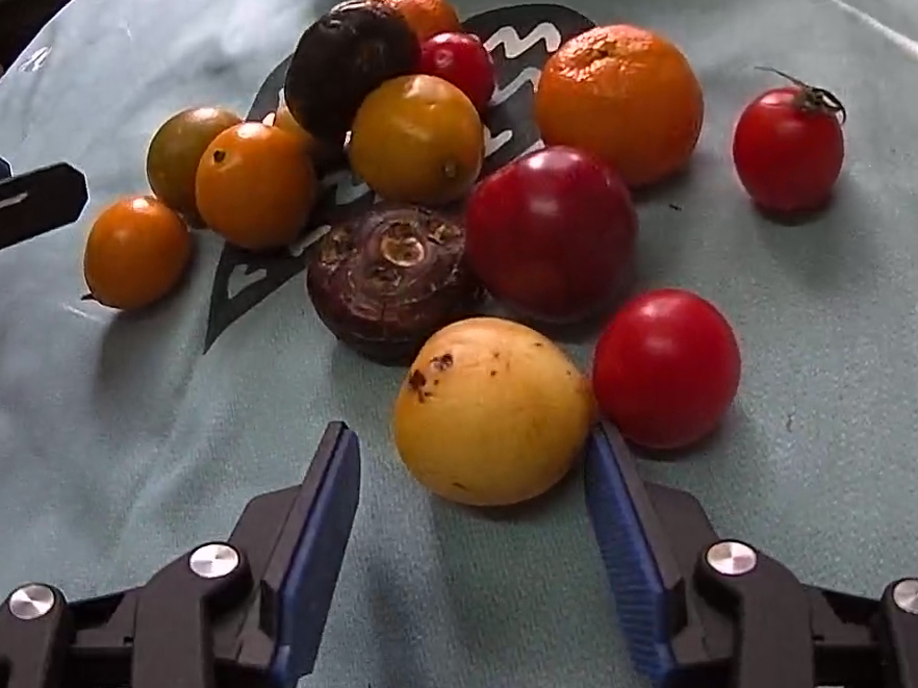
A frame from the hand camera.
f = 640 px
With y pointing up, when moving the mouse from the yellow fruit @ <491, 410> to the dark brown fruit @ <396, 283>, is the vertical offset positive or negative?
Answer:
positive
Scanning the photo from right to left, which object comes up first: the dark red fruit @ <550, 232> or the dark brown fruit @ <396, 283>?
Answer:
the dark red fruit
Would tapping the red tomato @ <665, 367> from the left move it closer to the middle of the image?
Answer:
no
If you faced the camera, which of your ears, right or left, would be nearer to the red tomato @ <665, 367>?
Answer:
left
Starting a slow downward pan at the top of the picture, which would a viewer see before the other: the yellow fruit @ <491, 410> or the dark red fruit @ <550, 232>?
Answer:
the dark red fruit
Suppose the camera were aimed squarely at the dark red fruit @ <550, 232>. Which way, left or right, should it pan to center the dark brown fruit @ <396, 283>?
Answer:
left
